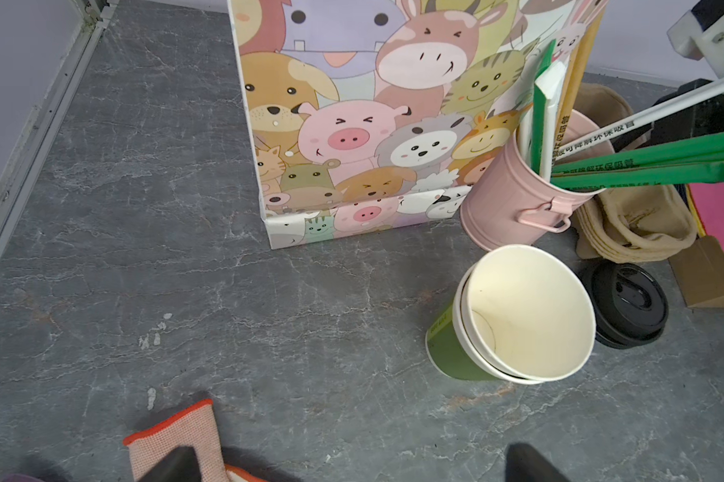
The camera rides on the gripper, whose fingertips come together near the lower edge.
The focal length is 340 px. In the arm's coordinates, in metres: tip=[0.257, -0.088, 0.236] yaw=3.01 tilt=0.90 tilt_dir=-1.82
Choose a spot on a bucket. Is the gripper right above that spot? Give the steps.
Bucket: pixel (513, 208)
Spot straight below the gripper: (308, 446)
Error right in the image ≈ 0.182 m
Error up in the image ≈ 0.189 m
Image right, in the arm's axes = (cos(yaw), sin(yaw)) = (cos(3.01), sin(3.01)) = (-0.991, 0.131)
Image up, in the arm's axes = (-sin(yaw), cos(yaw)) = (-0.131, -0.991)
Move = error right × image right + error up × image up = 0.182 × (-0.991, 0.131) + 0.189 × (-0.131, -0.991) = (-0.205, -0.163) m
Target = tip + move = (0.257, -0.088) + (-0.205, -0.163) = (0.052, -0.251) m
Length of the move = √((-0.205)² + (-0.163)²) = 0.262 m
Lined up (within 0.02 m)? 0.262 ≥ 0.02, so no
